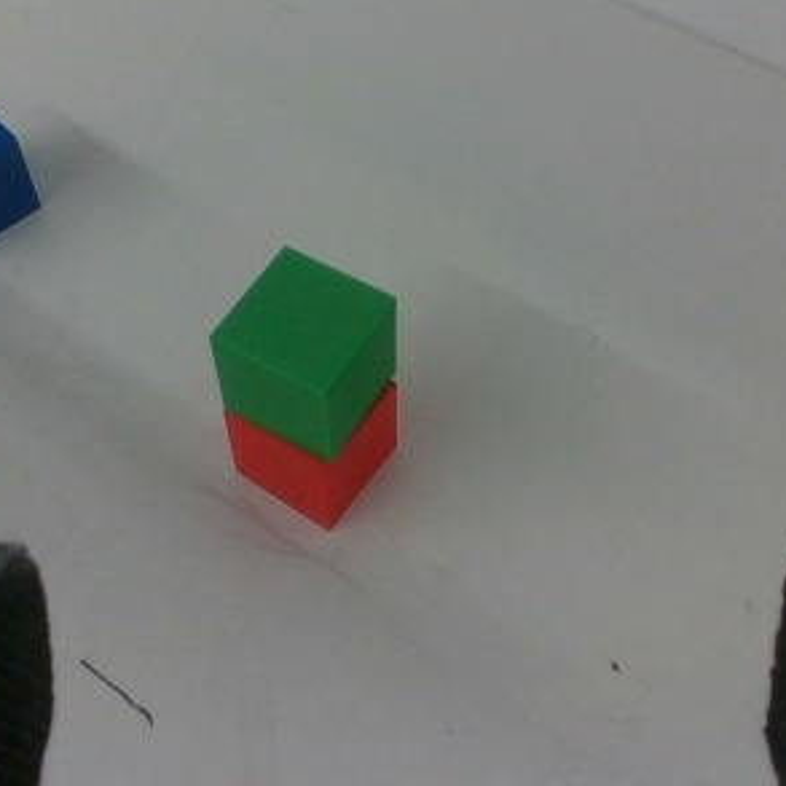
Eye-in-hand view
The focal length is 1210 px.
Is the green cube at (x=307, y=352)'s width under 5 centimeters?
no
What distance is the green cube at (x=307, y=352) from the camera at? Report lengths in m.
0.431 meters
